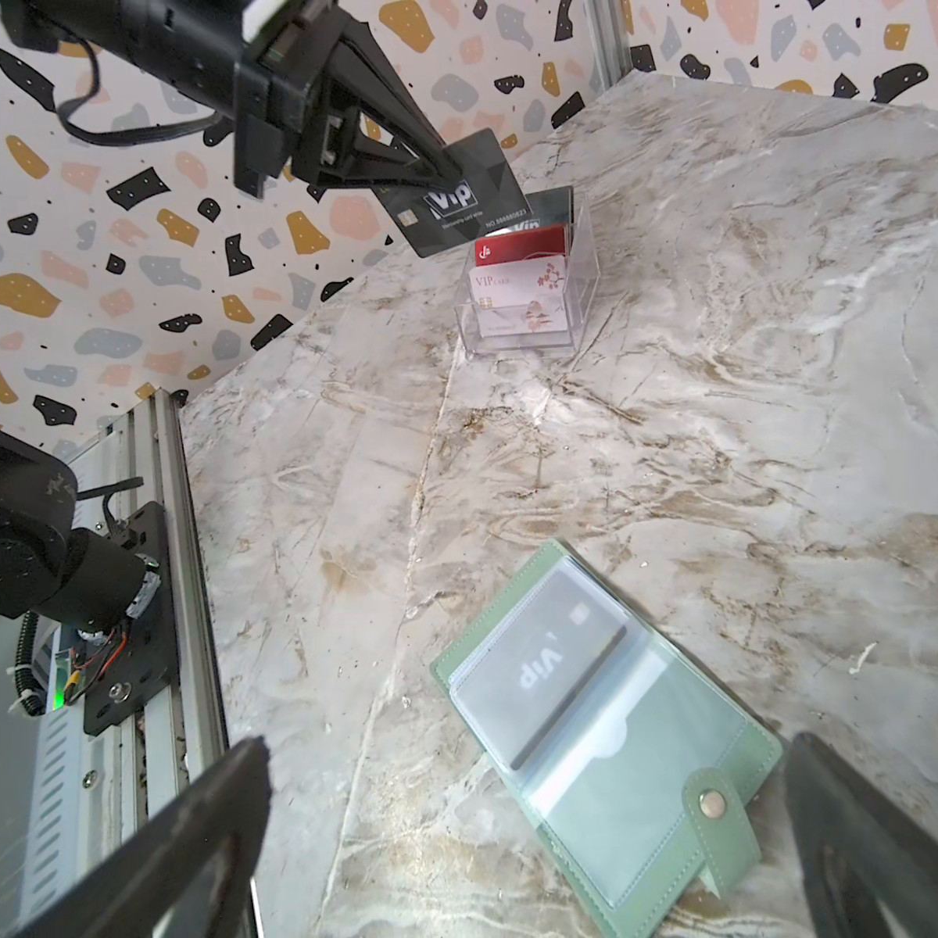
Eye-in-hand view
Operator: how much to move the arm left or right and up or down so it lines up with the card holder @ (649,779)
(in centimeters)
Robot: Right by 5.7 centimeters, down by 13.9 centimeters
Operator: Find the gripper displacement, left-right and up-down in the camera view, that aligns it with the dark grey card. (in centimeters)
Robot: Left by 3.5 centimeters, up by 7.3 centimeters
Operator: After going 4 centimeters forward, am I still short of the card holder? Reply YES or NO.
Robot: YES
